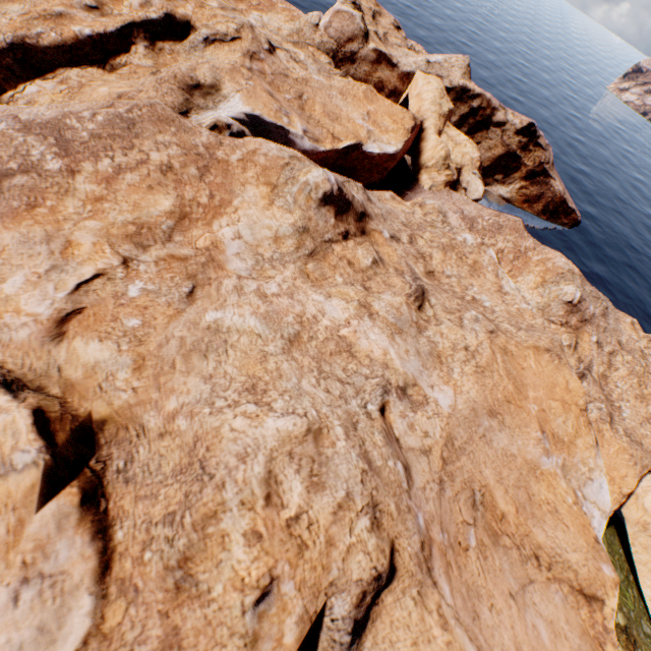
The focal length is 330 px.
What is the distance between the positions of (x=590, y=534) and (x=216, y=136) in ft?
98.5

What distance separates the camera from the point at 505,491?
15539 mm

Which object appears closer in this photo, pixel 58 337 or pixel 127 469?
pixel 127 469

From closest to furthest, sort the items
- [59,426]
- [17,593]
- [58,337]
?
[17,593], [59,426], [58,337]

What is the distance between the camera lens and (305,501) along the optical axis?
1090cm

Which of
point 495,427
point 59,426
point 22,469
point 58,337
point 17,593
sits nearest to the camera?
point 17,593

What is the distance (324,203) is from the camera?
2034 centimetres

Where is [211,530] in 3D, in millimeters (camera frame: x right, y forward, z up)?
(-3400, 9672, -6090)

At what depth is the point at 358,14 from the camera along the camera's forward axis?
4388cm

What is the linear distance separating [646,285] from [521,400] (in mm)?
61671

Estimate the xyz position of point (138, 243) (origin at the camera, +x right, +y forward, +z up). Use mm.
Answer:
(-9153, 15961, 4015)

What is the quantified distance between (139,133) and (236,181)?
18.2 feet

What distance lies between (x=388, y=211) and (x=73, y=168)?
21224 millimetres

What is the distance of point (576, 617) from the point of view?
45.7 ft

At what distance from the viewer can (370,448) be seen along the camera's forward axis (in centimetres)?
1277

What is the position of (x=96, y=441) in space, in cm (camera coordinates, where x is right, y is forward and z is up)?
(-814, 1155, -413)

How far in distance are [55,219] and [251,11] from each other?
46399 mm

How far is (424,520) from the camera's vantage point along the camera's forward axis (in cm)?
1274

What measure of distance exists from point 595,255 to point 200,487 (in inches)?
2781

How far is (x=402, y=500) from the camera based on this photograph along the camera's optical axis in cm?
1234

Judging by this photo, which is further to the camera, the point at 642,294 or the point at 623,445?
the point at 642,294

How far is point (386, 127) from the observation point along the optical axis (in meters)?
35.2
